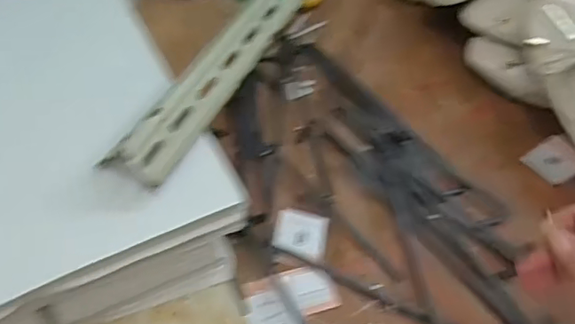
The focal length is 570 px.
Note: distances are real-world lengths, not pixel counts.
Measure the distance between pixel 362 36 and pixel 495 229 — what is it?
24.7 centimetres

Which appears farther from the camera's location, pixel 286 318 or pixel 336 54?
pixel 336 54

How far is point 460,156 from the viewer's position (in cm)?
59.0

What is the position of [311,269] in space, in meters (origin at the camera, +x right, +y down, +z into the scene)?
(0.017, 0.085, 0.466)

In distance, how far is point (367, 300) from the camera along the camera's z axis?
46.3 cm

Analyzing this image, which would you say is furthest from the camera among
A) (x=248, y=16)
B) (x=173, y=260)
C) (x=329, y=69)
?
(x=329, y=69)

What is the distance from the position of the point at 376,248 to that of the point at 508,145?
0.201 m

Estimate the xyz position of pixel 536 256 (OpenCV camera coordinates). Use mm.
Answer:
(162, 62, 410)

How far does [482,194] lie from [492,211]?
17mm

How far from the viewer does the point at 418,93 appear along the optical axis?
2.080ft

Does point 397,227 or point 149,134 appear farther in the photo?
point 397,227

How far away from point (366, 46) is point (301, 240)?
0.854 ft

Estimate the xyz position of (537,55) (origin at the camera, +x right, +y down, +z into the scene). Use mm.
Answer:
(227, -100, 563)

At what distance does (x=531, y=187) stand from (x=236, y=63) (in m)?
0.305

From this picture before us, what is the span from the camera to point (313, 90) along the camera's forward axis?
0.586 m

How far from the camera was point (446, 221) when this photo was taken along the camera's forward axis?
0.540 meters

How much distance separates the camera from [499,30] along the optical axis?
0.605 metres

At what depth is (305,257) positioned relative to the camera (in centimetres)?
47.9

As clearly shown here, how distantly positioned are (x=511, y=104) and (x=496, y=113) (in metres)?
0.017

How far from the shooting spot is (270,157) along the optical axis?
1.702 ft

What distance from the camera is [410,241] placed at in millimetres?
506

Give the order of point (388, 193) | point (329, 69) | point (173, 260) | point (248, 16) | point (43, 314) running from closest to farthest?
point (43, 314) < point (173, 260) < point (248, 16) < point (388, 193) < point (329, 69)

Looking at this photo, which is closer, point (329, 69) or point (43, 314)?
point (43, 314)
